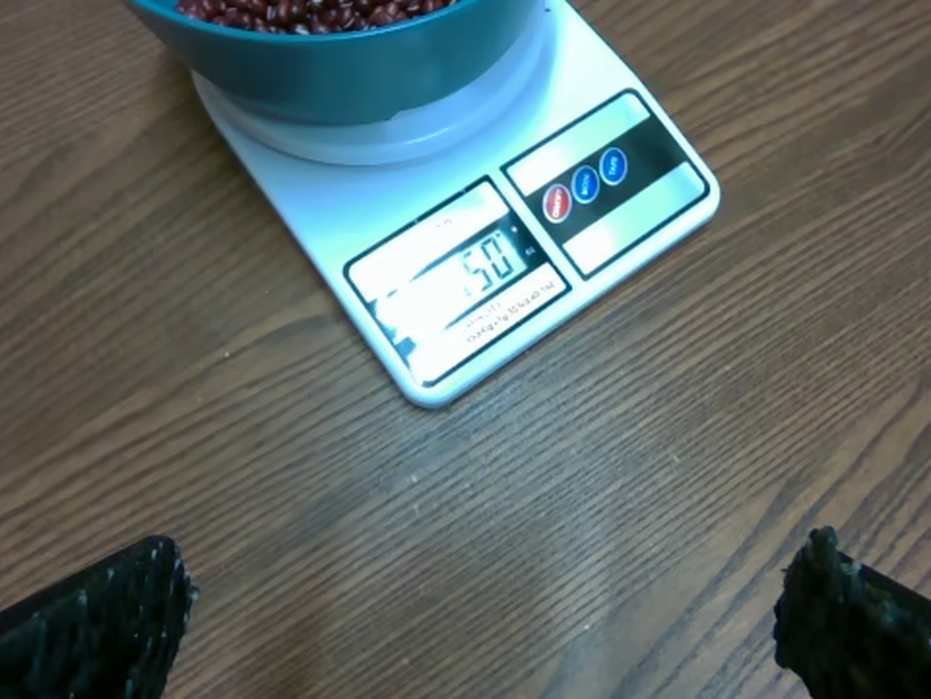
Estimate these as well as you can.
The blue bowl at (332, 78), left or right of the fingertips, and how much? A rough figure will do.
My estimate is 48 mm to the left.
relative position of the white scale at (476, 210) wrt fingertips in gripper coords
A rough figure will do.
8 mm to the left, 14 mm up and 171 mm forward, gripper frame.
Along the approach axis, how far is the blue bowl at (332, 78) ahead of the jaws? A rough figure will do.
About 129 mm, forward only.
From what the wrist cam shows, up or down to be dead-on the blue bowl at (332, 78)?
In the picture, up.
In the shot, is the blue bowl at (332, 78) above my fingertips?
Yes.
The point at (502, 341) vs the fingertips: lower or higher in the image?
The point at (502, 341) is higher in the image.
